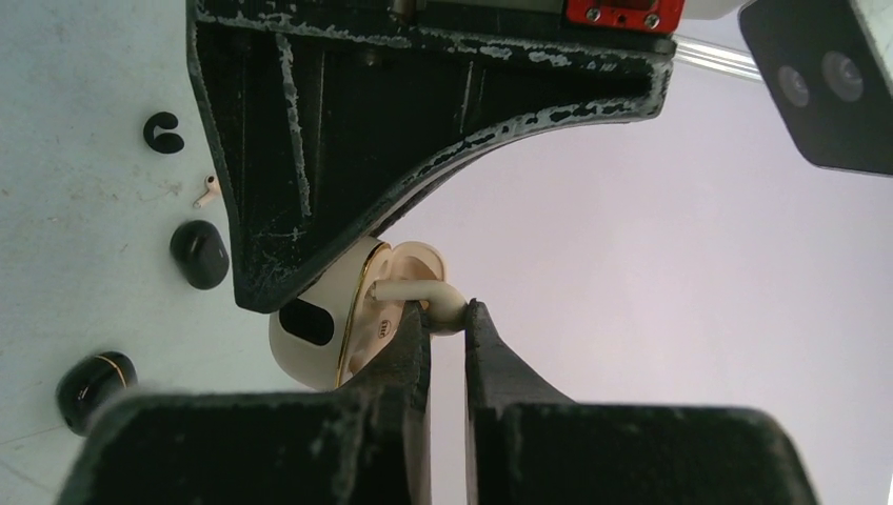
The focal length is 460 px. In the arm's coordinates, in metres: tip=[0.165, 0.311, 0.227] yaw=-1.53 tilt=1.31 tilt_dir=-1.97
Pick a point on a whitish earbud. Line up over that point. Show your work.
Whitish earbud: pixel (416, 289)
Going straight down, the gripper lands: left of the image
Error right in the image ~ 0.001 m
Error up in the image ~ 0.015 m
Image right, in the arm's axes = (cos(yaw), sin(yaw)) = (cos(-1.53), sin(-1.53)) = (0.041, -0.999)
Image up, in the arm's axes = (-sin(yaw), cos(yaw)) = (0.999, 0.041)
Move = error right * image right + error up * image up = 0.001 * (0.041, -0.999) + 0.015 * (0.999, 0.041) = (0.015, 0.000) m
Goal = tip + move = (0.165, 0.311) + (0.015, 0.000) = (0.180, 0.311) m
Length of the move = sqrt(0.015**2 + 0.000**2) = 0.015 m
Lined up before the move (within 0.02 m)? 0.015 < 0.02, so yes
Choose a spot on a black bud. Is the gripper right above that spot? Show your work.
Black bud: pixel (163, 130)
Going straight down, the gripper lands: left of the image
Error right in the image ~ 0.076 m
Error up in the image ~ -0.114 m
Image right, in the arm's axes = (cos(yaw), sin(yaw)) = (cos(-1.53), sin(-1.53)) = (0.041, -0.999)
Image up, in the arm's axes = (-sin(yaw), cos(yaw)) = (0.999, 0.041)
Move = error right * image right + error up * image up = 0.076 * (0.041, -0.999) + (-0.114) * (0.999, 0.041) = (-0.111, -0.081) m
Goal = tip + move = (0.165, 0.311) + (-0.111, -0.081) = (0.054, 0.230) m
Length of the move = sqrt((-0.111)**2 + (-0.081)**2) = 0.137 m
Lined up (within 0.02 m)? 0.137 >= 0.02, so no
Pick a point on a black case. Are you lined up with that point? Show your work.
Black case: pixel (198, 254)
Going straight down, the gripper lands: left of the image
Error right in the image ~ 0.012 m
Error up in the image ~ -0.180 m
Image right, in the arm's axes = (cos(yaw), sin(yaw)) = (cos(-1.53), sin(-1.53)) = (0.041, -0.999)
Image up, in the arm's axes = (-sin(yaw), cos(yaw)) = (0.999, 0.041)
Move = error right * image right + error up * image up = 0.012 * (0.041, -0.999) + (-0.180) * (0.999, 0.041) = (-0.179, -0.019) m
Goal = tip + move = (0.165, 0.311) + (-0.179, -0.019) = (-0.014, 0.292) m
Length of the move = sqrt((-0.179)**2 + (-0.019)**2) = 0.180 m
Lined up (within 0.02 m)? 0.180 >= 0.02, so no
